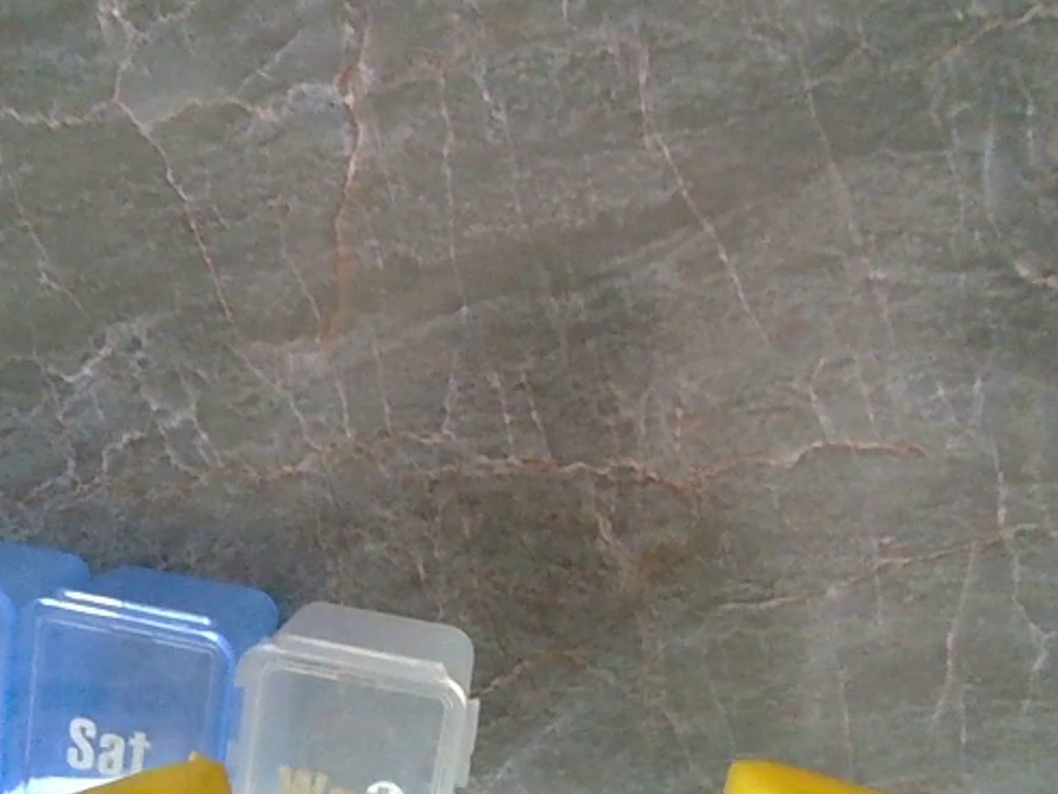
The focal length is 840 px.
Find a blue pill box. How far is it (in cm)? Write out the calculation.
Position in the image: (129, 655)
Endpoints: (10, 703), (255, 642)
Apparent size = √((255 - 10)² + (703 - 642)²) = 252 px
Physical size ≈ 3.3 cm
Distance from the camera = focal length × physical size / apparent size = 840 × 3.3 / 252 = 11.0 cm
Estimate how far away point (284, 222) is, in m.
0.12
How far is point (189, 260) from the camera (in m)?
0.12
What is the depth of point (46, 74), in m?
0.11
